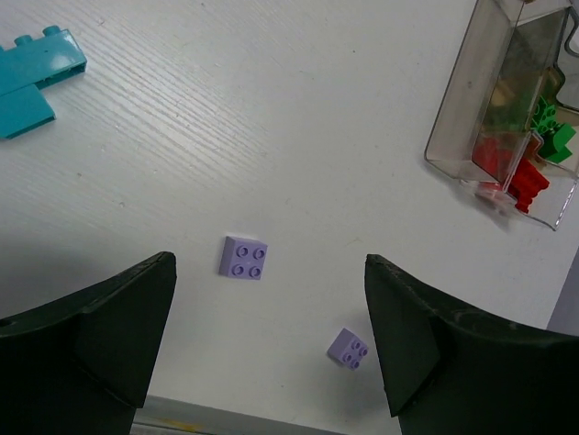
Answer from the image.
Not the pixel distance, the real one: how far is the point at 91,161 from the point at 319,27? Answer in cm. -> 22.8 centimetres
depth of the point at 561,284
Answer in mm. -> 695 millimetres
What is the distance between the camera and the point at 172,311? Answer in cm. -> 29.4 centimetres
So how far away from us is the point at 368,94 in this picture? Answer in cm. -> 36.9 centimetres
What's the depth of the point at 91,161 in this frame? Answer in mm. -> 247 millimetres
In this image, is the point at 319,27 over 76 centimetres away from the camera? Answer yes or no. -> no
